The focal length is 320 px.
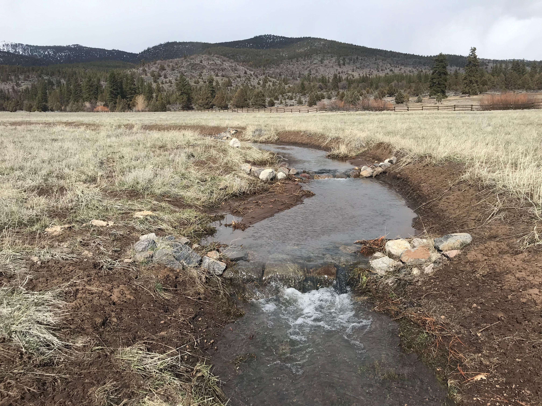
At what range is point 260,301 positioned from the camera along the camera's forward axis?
5914 mm

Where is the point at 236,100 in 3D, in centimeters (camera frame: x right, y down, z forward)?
(-792, -2386, 7550)

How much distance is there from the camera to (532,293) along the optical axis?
4.61m

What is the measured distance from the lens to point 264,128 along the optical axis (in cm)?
2831

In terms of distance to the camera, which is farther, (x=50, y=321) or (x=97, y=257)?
(x=97, y=257)

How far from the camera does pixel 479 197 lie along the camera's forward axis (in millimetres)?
8328

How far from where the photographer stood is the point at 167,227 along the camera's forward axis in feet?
25.8

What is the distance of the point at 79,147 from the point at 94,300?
1405cm

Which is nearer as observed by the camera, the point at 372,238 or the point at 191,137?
the point at 372,238

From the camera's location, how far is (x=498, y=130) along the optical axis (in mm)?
19000

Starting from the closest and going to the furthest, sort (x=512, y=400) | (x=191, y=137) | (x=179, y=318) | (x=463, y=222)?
(x=512, y=400), (x=179, y=318), (x=463, y=222), (x=191, y=137)

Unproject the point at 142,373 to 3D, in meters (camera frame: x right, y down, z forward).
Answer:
(-1.48, 1.96, 3.73)

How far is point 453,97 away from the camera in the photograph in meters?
69.1

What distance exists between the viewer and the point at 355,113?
46.2 metres

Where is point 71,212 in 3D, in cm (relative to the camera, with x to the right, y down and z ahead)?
(-476, 22, 775)

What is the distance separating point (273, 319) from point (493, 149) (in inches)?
429

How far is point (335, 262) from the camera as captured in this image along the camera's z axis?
6.80m

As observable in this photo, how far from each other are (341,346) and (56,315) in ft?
12.8

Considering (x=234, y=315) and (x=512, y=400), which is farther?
(x=234, y=315)

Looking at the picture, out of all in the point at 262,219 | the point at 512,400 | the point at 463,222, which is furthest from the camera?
the point at 262,219

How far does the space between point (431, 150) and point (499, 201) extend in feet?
21.2

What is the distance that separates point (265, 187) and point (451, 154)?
23.1 feet

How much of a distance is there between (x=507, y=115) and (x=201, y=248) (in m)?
34.9
